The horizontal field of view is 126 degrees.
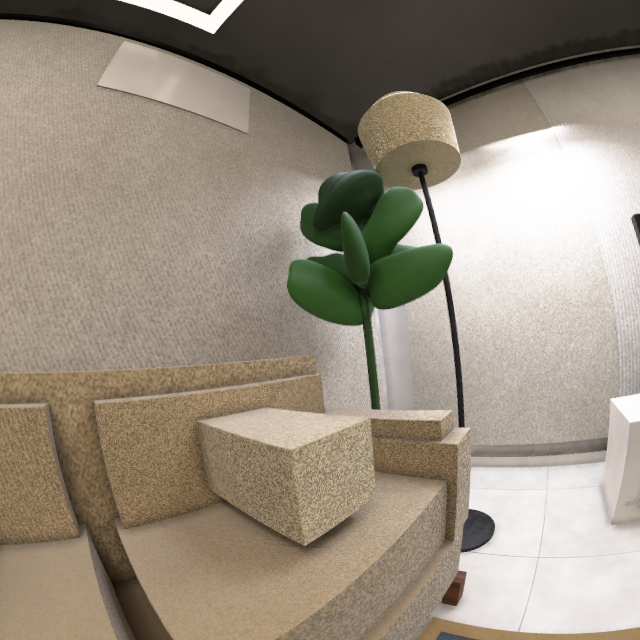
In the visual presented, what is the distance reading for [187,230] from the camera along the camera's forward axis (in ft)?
3.547

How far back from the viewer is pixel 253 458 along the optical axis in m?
0.478

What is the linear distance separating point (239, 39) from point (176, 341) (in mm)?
1929

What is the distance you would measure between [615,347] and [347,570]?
185.9cm

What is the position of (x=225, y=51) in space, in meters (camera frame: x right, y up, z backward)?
(-0.639, 1.815, -1.287)

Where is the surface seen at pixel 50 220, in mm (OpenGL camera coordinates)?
(-937, 346, -655)

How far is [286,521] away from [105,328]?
0.834 m

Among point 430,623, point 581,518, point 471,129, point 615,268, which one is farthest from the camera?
point 471,129

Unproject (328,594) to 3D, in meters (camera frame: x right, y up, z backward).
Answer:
(0.013, -0.421, -0.303)

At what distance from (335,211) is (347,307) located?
1.402 feet

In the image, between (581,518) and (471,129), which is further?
(471,129)

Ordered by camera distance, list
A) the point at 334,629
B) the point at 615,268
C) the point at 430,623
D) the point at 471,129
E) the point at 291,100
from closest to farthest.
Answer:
the point at 334,629 < the point at 430,623 < the point at 615,268 < the point at 471,129 < the point at 291,100

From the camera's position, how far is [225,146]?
1.268 m

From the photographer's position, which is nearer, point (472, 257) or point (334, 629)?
point (334, 629)

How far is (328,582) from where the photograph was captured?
33.3cm

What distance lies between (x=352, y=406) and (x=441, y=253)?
1067mm

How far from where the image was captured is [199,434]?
64.4 cm

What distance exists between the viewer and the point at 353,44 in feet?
4.424

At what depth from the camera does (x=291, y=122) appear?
1.695 m

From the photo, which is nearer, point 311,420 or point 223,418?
point 311,420

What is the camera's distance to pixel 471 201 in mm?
1723

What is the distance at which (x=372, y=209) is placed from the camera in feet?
4.123

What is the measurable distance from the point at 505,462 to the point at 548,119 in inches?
95.18
